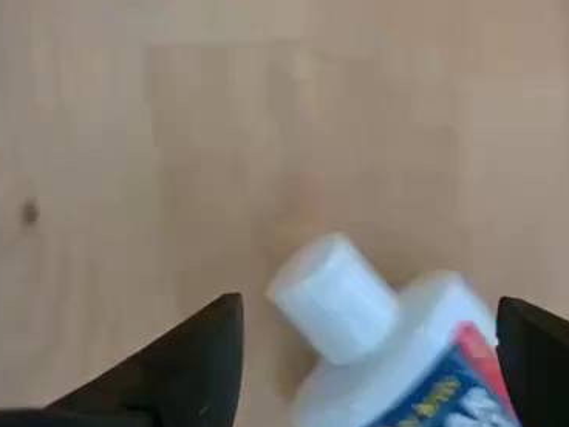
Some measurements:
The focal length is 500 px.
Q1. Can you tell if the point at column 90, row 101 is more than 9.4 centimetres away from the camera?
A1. yes

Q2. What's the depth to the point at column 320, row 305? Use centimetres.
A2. The camera is 13.6 centimetres from the point at column 320, row 305.

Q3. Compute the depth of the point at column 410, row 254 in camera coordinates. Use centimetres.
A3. The camera is 17.1 centimetres from the point at column 410, row 254.

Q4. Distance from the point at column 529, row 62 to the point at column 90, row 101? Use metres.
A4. It comes to 0.148 metres.

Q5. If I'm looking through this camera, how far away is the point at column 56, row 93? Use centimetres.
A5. It's about 14.5 centimetres away.

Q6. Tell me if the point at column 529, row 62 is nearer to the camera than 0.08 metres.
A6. no

